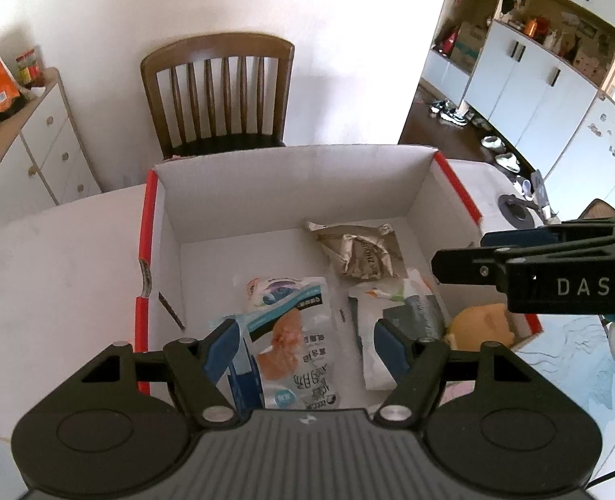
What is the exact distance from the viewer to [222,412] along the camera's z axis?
2.35 inches

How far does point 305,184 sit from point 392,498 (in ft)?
0.87

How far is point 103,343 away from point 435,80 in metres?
3.00

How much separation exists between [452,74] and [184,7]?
2.36 metres

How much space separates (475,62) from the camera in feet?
5.88

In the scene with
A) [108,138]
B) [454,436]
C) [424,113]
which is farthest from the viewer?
[424,113]

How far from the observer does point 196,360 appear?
85mm

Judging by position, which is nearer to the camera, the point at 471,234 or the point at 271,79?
the point at 471,234

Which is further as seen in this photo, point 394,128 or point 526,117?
point 526,117

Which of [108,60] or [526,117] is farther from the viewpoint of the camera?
[526,117]

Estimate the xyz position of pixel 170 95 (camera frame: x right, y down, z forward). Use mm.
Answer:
(-418, -475, 772)

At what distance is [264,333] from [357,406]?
0.364ft

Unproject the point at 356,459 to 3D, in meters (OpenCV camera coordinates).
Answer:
(0.009, 0.039, 0.046)

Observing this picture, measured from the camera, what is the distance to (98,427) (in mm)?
46

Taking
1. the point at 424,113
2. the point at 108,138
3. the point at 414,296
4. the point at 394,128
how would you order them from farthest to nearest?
the point at 424,113
the point at 394,128
the point at 108,138
the point at 414,296

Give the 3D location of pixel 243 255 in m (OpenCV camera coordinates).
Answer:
(-0.066, 0.005, 0.308)

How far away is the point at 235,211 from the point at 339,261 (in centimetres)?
11.2

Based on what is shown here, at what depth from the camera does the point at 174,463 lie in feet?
0.14

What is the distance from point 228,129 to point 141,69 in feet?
1.23

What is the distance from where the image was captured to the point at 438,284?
0.31 metres

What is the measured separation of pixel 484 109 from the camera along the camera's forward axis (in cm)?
191.8

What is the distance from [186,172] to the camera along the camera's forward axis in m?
0.23

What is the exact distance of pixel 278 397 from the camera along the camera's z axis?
206mm
